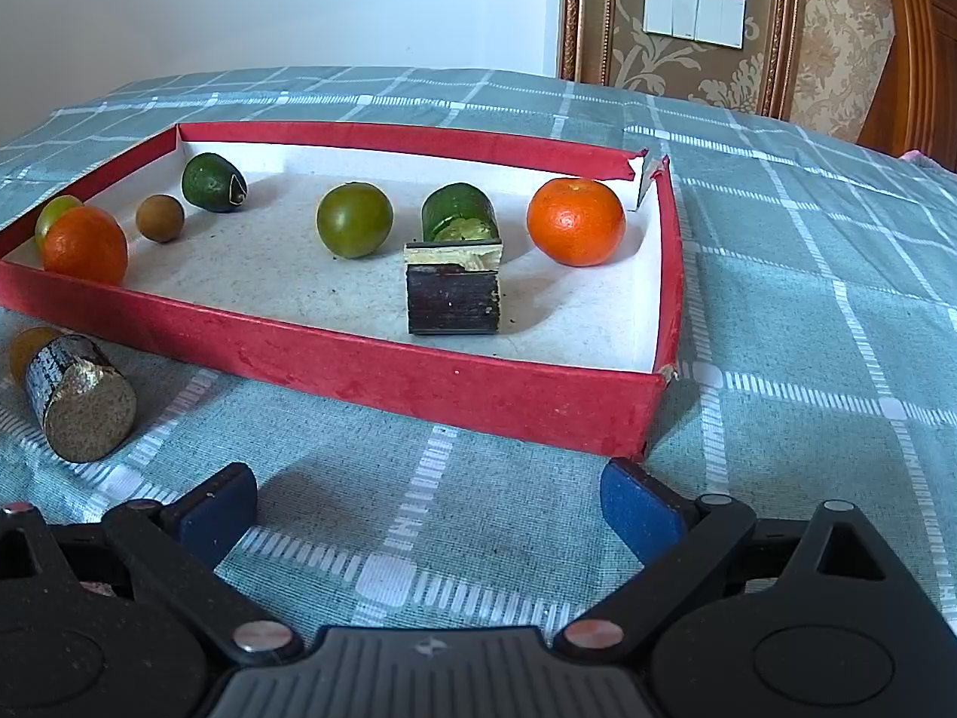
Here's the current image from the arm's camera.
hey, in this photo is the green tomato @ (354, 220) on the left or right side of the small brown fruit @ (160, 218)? right
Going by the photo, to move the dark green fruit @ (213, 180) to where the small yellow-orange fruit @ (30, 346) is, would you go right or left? left
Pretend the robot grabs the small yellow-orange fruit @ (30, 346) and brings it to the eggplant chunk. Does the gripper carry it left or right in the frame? right
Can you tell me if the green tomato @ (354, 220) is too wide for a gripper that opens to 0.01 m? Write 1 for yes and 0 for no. 1
